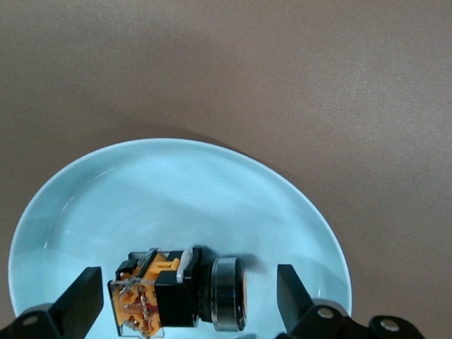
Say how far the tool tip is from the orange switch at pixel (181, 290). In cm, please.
2.3 cm.
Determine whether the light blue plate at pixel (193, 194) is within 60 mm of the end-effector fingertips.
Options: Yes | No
Yes
